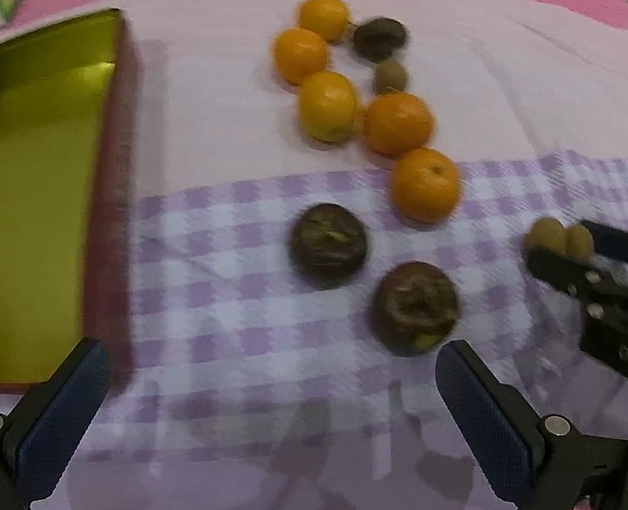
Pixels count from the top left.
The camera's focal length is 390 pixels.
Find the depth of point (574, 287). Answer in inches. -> 5.8
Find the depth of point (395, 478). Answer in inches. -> 6.2
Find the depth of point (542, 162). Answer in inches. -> 9.2
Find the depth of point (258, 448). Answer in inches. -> 6.2
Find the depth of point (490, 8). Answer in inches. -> 12.3
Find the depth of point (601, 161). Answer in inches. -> 9.7
